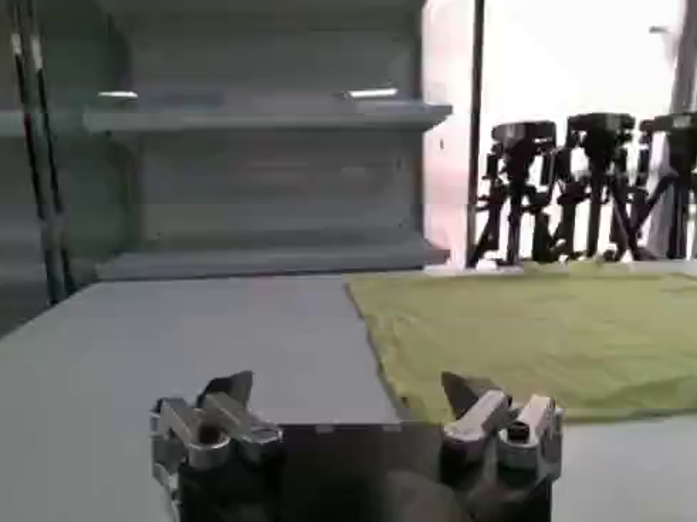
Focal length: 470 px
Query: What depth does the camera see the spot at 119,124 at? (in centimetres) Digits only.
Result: 109.2
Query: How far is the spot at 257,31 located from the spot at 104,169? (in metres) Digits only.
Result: 0.628
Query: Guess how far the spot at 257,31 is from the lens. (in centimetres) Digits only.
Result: 143.5
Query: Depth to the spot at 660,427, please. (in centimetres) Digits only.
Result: 33.3
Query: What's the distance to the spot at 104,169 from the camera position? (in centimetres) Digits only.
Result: 125.1
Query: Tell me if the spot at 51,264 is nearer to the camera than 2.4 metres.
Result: Yes
